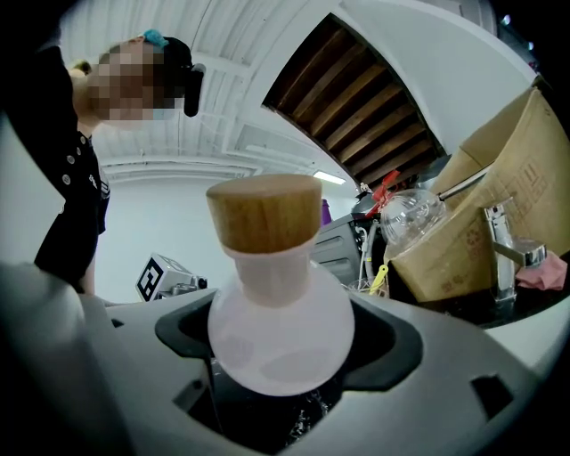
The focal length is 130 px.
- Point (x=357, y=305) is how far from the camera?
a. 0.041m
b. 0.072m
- b
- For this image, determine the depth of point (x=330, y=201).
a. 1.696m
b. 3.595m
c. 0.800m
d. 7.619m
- b
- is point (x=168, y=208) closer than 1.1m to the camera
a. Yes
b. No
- b
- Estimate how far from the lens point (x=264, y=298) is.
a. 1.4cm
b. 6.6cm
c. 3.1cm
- b
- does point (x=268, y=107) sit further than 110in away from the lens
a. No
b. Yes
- a
